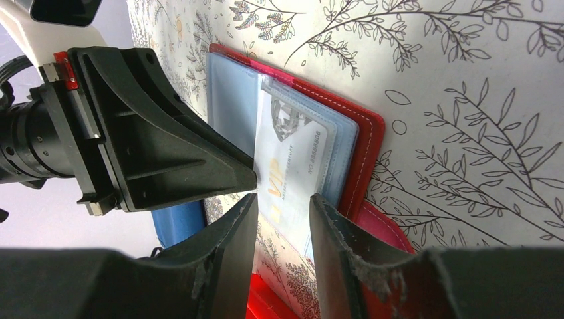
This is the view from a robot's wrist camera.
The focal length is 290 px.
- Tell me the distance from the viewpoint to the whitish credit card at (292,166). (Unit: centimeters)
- 16.0 centimeters
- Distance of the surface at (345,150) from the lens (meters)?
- 0.128 meters
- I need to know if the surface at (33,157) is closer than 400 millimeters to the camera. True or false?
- true
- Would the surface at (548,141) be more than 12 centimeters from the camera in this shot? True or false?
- false
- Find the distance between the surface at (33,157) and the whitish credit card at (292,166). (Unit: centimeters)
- 16.8 centimeters
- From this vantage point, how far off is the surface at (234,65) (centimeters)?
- 18.9 centimeters
